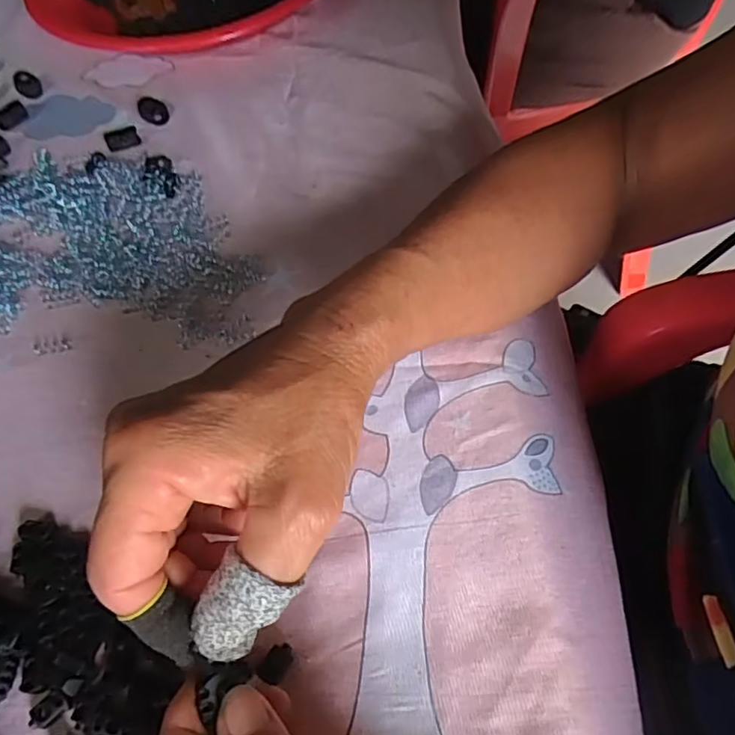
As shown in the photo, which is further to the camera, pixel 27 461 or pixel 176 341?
pixel 176 341

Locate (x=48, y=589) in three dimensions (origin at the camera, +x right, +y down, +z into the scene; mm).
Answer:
(-135, 95, 240)

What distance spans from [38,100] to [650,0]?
558 millimetres

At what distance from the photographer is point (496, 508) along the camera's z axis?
0.252 meters

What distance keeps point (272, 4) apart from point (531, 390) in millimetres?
349

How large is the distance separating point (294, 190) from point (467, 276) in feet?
0.536

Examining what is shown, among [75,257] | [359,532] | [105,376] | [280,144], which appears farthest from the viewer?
[280,144]

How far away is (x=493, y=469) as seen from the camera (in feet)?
0.862

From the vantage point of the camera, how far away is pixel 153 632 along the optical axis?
0.606 ft

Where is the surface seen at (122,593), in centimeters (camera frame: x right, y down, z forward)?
(-7.8, 7.2, 17.9)

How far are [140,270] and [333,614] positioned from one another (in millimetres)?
225

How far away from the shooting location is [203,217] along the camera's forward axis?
372 millimetres

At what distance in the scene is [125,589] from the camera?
0.179 meters

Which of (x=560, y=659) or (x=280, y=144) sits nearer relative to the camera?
(x=560, y=659)

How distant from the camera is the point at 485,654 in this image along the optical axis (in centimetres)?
21.7

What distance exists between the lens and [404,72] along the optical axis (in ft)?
1.438

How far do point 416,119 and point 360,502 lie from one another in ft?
0.889

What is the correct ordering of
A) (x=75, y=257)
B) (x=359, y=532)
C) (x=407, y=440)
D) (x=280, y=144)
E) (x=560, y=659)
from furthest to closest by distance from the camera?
(x=280, y=144), (x=75, y=257), (x=407, y=440), (x=359, y=532), (x=560, y=659)

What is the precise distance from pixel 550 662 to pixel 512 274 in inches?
6.61

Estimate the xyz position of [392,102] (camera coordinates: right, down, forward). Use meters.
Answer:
(0.017, -0.172, 0.422)

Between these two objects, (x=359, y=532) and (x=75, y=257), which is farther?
(x=75, y=257)

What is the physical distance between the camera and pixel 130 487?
0.576 ft

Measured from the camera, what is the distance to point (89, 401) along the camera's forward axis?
30.3 cm
